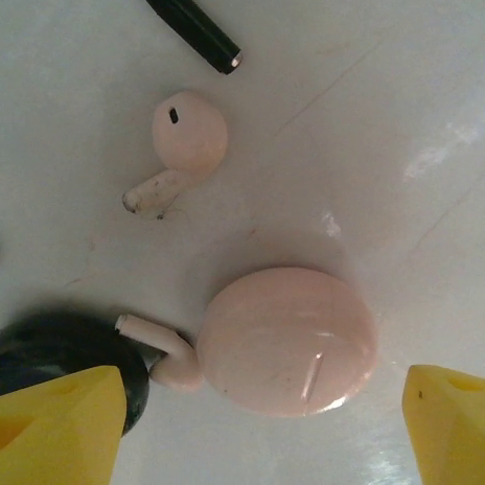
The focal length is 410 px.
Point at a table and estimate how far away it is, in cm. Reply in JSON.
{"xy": [467, 172], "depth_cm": 9.8}
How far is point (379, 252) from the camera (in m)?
0.111
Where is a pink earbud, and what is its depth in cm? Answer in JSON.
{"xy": [185, 140], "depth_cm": 8.4}
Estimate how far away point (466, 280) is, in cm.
11.7
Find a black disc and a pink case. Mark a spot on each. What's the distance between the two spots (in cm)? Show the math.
Black disc: pixel (38, 361), depth ≈ 10.8 cm
Pink case: pixel (290, 340), depth ≈ 10.5 cm
Difference across the image ≈ 6.7 cm
Depth difference = 10.8 - 10.5 = 0.3 cm
Straight-line distance = √(difference across the image² + depth difference²) = √(6.7² + 0.3²) = 6.7 cm
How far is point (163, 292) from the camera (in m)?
0.117
